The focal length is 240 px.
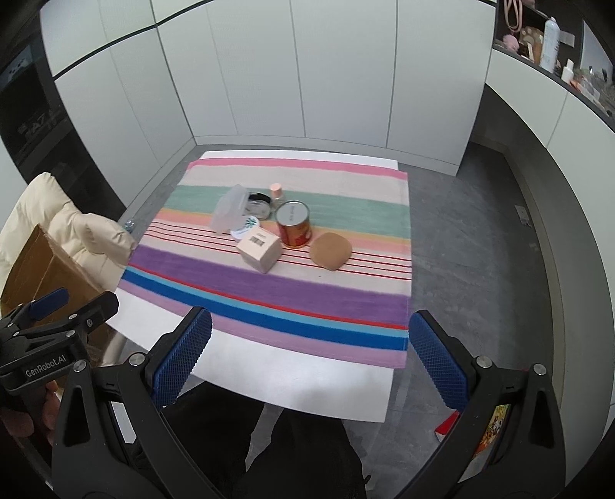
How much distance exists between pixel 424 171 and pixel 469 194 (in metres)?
0.296

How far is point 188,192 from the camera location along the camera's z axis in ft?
1.711

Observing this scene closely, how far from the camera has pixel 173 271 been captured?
0.392 m

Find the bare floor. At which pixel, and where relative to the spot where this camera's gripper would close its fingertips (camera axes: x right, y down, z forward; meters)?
(481,250), offset (0.785, 0.004, 0.742)

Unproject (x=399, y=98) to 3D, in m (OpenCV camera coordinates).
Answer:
(0.437, -0.683, 0.921)

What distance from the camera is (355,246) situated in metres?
0.397

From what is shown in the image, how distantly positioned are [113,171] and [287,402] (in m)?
1.412

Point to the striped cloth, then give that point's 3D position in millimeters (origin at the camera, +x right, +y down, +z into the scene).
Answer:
(269, 296), at (-60, 85, 355)

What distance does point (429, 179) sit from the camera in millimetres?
1148

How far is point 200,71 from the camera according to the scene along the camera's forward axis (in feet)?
3.411

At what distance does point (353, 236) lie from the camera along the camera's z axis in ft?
1.337

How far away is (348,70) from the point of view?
0.888 meters

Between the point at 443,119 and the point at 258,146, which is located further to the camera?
the point at 258,146

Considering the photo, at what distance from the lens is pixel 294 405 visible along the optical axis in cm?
25.8

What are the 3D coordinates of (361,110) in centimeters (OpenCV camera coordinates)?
(26.7, -66.2, 105.1)

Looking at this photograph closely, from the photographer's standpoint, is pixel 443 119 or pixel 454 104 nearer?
pixel 454 104

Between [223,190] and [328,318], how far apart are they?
36.6cm

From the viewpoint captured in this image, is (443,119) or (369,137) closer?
(443,119)

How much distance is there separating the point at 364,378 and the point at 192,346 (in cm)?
26.3
